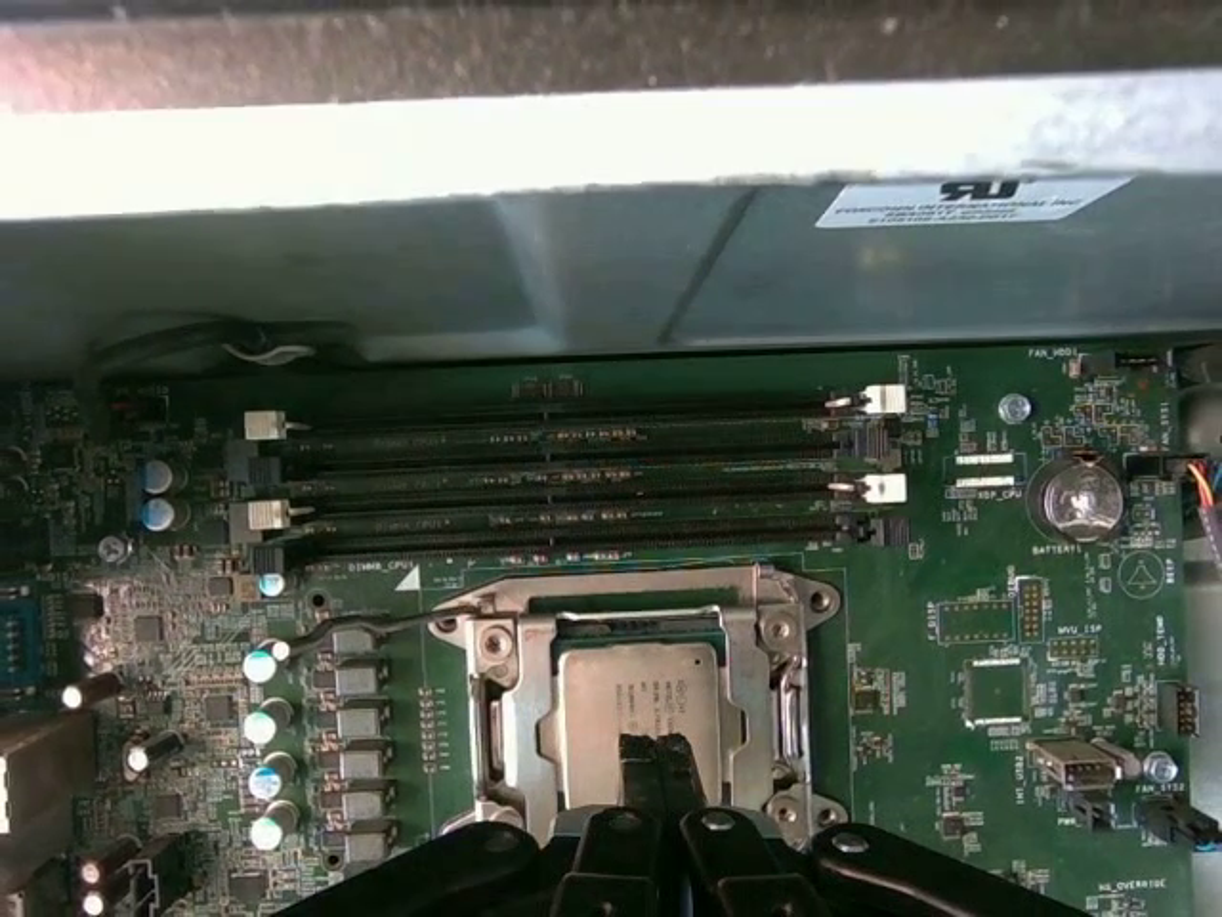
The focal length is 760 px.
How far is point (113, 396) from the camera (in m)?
0.18
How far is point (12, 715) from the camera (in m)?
0.18
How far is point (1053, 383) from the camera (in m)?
0.19
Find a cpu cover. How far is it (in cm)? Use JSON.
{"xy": [505, 713], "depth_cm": 18.2}
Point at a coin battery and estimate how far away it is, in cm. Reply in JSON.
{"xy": [1074, 503], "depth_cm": 18.6}
